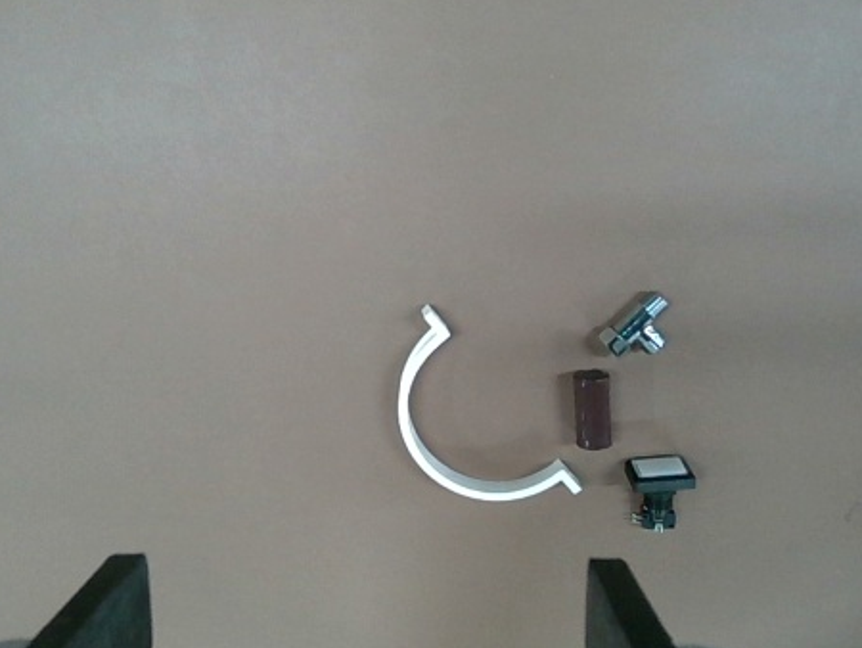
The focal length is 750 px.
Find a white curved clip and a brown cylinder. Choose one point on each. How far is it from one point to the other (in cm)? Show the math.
White curved clip: at (495, 491), depth ≈ 62.3 cm
Brown cylinder: at (592, 397), depth ≈ 59.8 cm
Offset in the image plane ≈ 11.1 cm
Depth offset = 62.3 - 59.8 = 2.5 cm
Straight-line distance = √(offset in the image plane² + depth offset²) = √(11.1² + 2.5²) = 11.4 cm
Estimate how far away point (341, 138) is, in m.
0.583
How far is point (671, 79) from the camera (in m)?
0.568
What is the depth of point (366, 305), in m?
0.612
